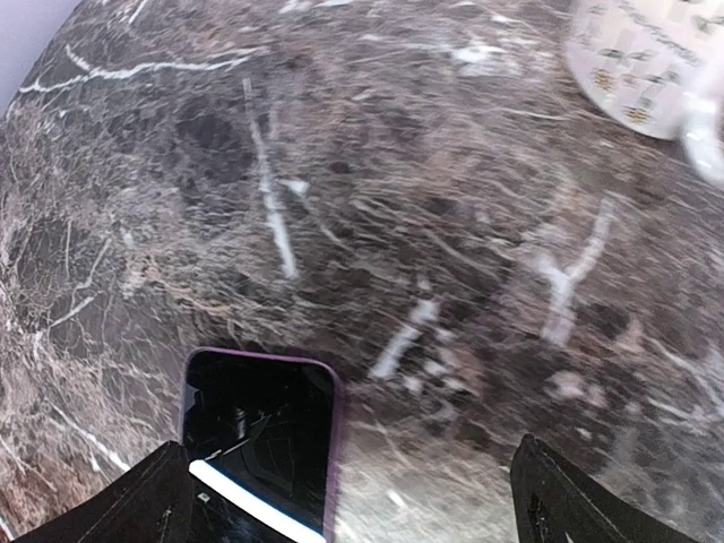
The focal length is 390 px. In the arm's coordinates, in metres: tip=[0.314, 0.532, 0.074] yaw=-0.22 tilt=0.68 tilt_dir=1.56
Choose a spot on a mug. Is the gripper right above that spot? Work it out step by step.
Mug: at (645, 59)
Spot straight below the gripper: (375, 431)
Gap right in the image ≈ 0.114 m
Gap up in the image ≈ 0.131 m
Image right, in the arm's axes = (cos(yaw), sin(yaw)) = (cos(-0.22), sin(-0.22)) = (0.976, -0.218)
Image up, in the arm's axes = (-sin(yaw), cos(yaw)) = (0.218, 0.976)
Move = gap right × image right + gap up × image up = 0.114 × (0.976, -0.218) + 0.131 × (0.218, 0.976) = (0.140, 0.103) m
New position = tip + move = (0.314, 0.532) + (0.140, 0.103) = (0.454, 0.635) m
Distance to move = √(0.140² + 0.103²) = 0.174 m
Lined up (within 0.02 m)? 0.174 ≥ 0.02, so no
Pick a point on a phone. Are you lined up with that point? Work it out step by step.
Phone: at (263, 417)
Spot straight below the gripper: (375, 431)
Gap right in the image ≈ -0.048 m
Gap up in the image ≈ 0.003 m
Image right, in the arm's axes = (cos(yaw), sin(yaw)) = (cos(-0.22), sin(-0.22)) = (0.976, -0.218)
Image up, in the arm's axes = (-sin(yaw), cos(yaw)) = (0.218, 0.976)
Move = gap right × image right + gap up × image up = -0.048 × (0.976, -0.218) + 0.003 × (0.218, 0.976) = (-0.046, 0.013) m
New position = tip + move = (0.314, 0.532) + (-0.046, 0.013) = (0.268, 0.545) m
Distance to move = √((-0.046)² + 0.013²) = 0.048 m
Lined up (within 0.02 m)? 0.048 ≥ 0.02, so no
